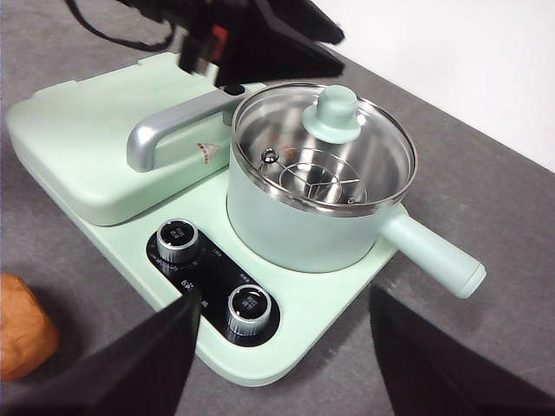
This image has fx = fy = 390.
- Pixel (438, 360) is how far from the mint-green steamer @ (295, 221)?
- Approximately 0.218 m.
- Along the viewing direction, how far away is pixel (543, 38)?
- Roughly 0.534 m.
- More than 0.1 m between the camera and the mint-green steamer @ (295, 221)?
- yes
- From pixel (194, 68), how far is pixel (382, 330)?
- About 0.236 m.
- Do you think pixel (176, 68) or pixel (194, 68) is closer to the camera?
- The closer one is pixel (194, 68).
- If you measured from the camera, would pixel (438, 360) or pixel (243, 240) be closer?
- Pixel (438, 360).
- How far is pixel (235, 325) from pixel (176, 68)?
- About 0.317 m.
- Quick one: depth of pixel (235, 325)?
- Estimated at 0.290 m.
